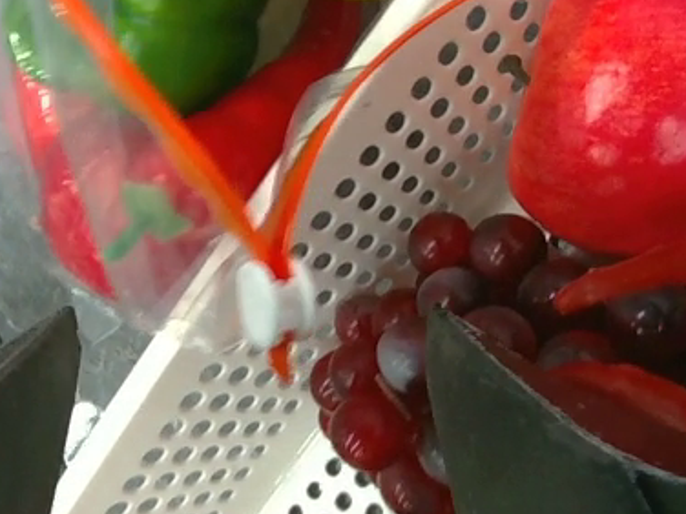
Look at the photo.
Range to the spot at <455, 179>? About 23.0 cm.
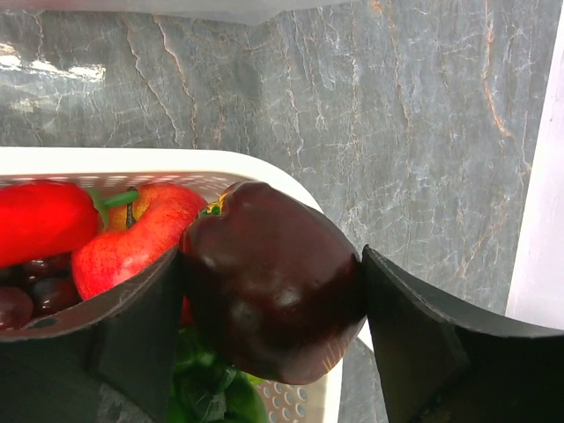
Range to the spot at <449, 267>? About 37.2 cm.
